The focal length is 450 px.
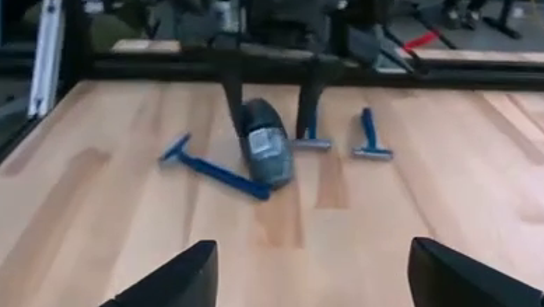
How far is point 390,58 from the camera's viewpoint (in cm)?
63.6

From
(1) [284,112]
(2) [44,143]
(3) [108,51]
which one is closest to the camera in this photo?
(2) [44,143]

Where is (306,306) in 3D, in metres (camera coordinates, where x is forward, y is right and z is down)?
(0.281, 0.022, 0.096)

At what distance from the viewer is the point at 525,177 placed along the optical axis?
426 millimetres

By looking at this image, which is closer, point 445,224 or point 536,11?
point 445,224

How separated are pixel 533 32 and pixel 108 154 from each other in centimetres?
442.9

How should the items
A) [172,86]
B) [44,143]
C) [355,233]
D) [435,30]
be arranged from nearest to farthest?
1. [355,233]
2. [44,143]
3. [172,86]
4. [435,30]

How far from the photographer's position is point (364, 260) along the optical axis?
32.0 centimetres

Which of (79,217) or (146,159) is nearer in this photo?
(79,217)

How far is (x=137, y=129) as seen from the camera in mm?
491

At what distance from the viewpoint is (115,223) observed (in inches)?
13.75

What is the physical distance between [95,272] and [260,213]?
0.13 metres

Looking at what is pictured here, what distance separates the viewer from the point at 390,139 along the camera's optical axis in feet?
1.60

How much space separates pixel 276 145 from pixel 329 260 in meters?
0.13

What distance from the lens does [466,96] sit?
1.997 ft

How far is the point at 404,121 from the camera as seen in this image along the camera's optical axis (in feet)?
1.74

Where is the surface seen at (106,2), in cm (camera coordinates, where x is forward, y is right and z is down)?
(166.1, -58.5, -53.3)

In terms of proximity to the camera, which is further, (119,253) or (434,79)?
(434,79)

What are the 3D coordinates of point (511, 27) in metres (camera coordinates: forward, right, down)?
(4.173, 2.182, -1.143)

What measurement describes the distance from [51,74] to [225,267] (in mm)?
357

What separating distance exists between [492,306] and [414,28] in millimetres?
4229

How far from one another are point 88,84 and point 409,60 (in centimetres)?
43.4

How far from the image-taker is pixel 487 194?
0.40m
